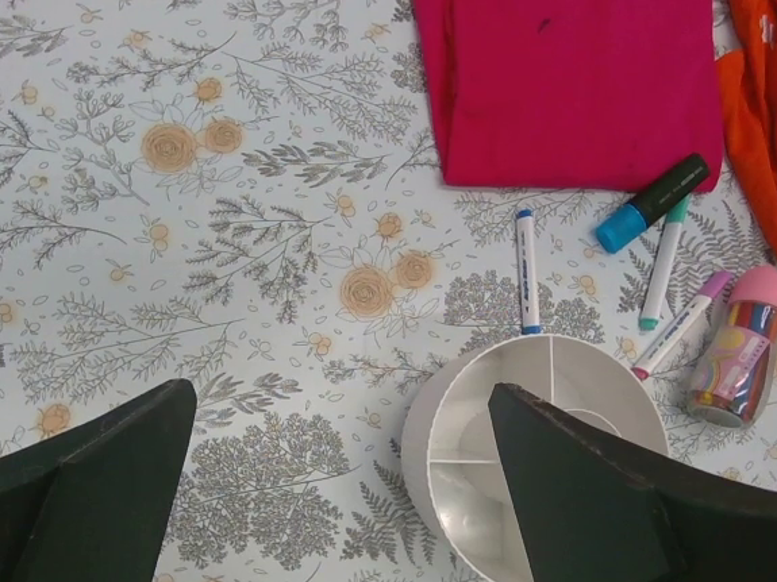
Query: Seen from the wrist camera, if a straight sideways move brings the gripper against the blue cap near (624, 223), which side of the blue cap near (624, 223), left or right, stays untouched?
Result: Right
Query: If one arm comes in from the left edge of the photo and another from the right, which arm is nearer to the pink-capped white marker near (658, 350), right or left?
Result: Right
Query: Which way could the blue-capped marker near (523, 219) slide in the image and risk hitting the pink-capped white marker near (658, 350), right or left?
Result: Right
